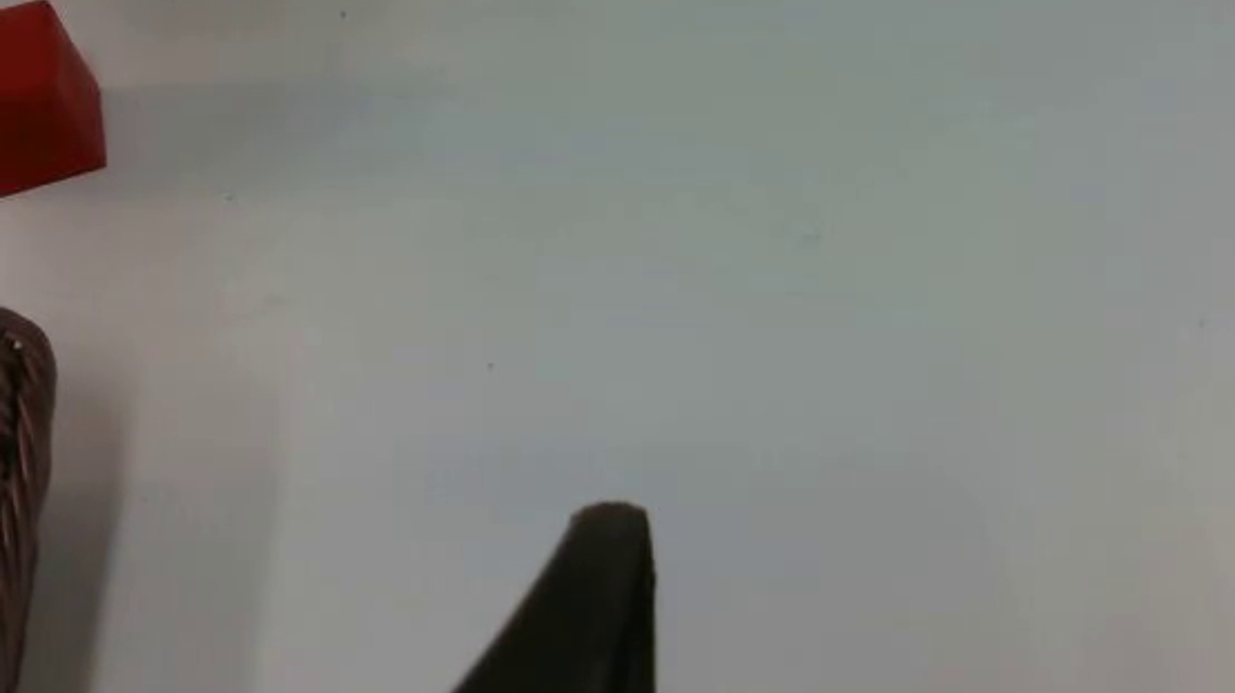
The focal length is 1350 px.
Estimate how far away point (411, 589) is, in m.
0.416
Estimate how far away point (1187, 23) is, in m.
0.556
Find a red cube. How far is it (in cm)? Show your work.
Location: (52, 119)
Endpoints: (53, 7), (53, 181)
Size in pixels = 181 - 7 = 174 px
Actual size ~ 6.7 cm
Distance = focal length * actual size / size in pixels = 1350 * 6.7 / 174 = 52.0 cm
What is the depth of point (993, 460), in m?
0.433
